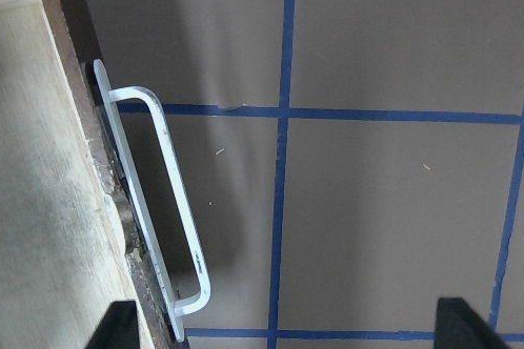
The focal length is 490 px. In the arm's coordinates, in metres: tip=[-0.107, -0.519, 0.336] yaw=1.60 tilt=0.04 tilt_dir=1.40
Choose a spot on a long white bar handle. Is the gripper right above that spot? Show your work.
Long white bar handle: at (184, 307)
Going straight down, the gripper lands at: (255, 158)
Error right in the image ≈ -0.055 m
Error up in the image ≈ -0.082 m
Image right, in the arm's axes = (cos(yaw), sin(yaw)) = (cos(1.60), sin(1.60)) = (-0.029, 1.000)
Image up, in the arm's axes = (-sin(yaw), cos(yaw)) = (-1.000, -0.029)
Move = error right · image right + error up · image up = -0.055 · (-0.029, 1.000) + (-0.082) · (-1.000, -0.029) = (0.084, -0.053) m
New position = tip + move = (-0.107, -0.519) + (0.084, -0.053) = (-0.023, -0.572) m
Length of the move = √(0.084² + (-0.053)²) = 0.099 m
Lined up (within 0.02 m)? 0.099 ≥ 0.02, so no
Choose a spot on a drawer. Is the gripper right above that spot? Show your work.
Drawer: at (23, 239)
Going straight down, the gripper lands at: (255, 158)
Error right in the image ≈ -0.180 m
Error up in the image ≈ -0.041 m
Image right, in the arm's axes = (cos(yaw), sin(yaw)) = (cos(1.60), sin(1.60)) = (-0.029, 1.000)
Image up, in the arm's axes = (-sin(yaw), cos(yaw)) = (-1.000, -0.029)
Move = error right · image right + error up · image up = -0.180 · (-0.029, 1.000) + (-0.041) · (-1.000, -0.029) = (0.046, -0.179) m
New position = tip + move = (-0.107, -0.519) + (0.046, -0.179) = (-0.061, -0.698) m
Length of the move = √(0.046² + (-0.179)²) = 0.185 m
Lined up (within 0.02 m)? 0.185 ≥ 0.02, so no
